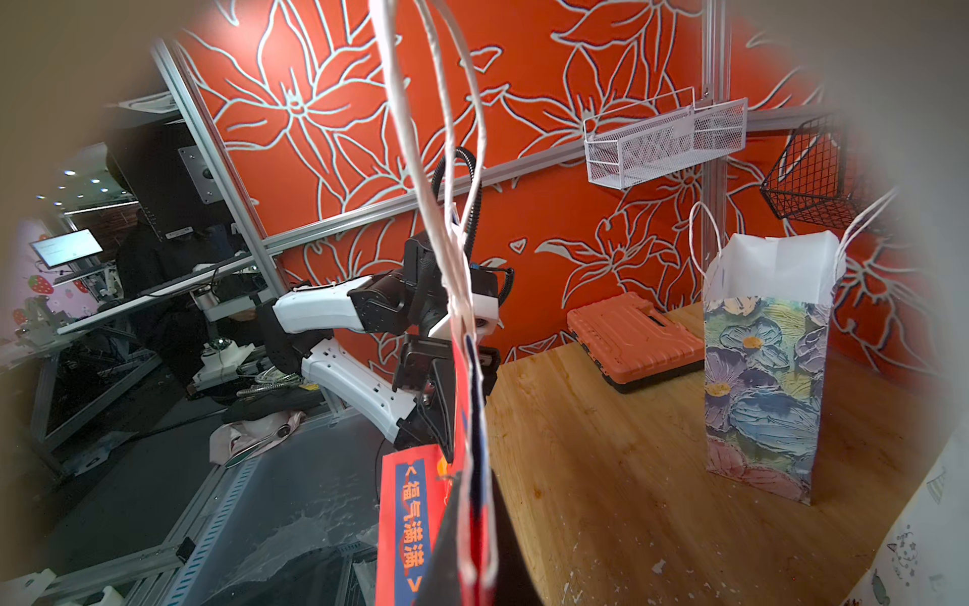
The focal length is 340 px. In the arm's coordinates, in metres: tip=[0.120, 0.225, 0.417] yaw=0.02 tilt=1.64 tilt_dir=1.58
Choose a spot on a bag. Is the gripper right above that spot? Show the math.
Bag: pixel (782, 335)
Going straight down, the gripper lands: below the picture
Error right in the picture ≈ 0.301 m
Error up in the picture ≈ 0.262 m
Picture right, in the arm's axes = (cos(yaw), sin(yaw)) = (cos(0.02), sin(0.02)) = (1.000, 0.020)
Picture up, in the arm's axes = (-sin(yaw), cos(yaw)) = (-0.020, 1.000)
Move = error right × picture right + error up × picture up = 0.301 × (1.000, 0.020) + 0.262 × (-0.020, 1.000) = (0.296, 0.268) m
Target = tip + move = (0.120, 0.225) + (0.296, 0.268) = (0.416, 0.493) m
Length of the move = √(0.296² + 0.268²) = 0.399 m
Lined up (within 0.02 m)? 0.399 ≥ 0.02, so no
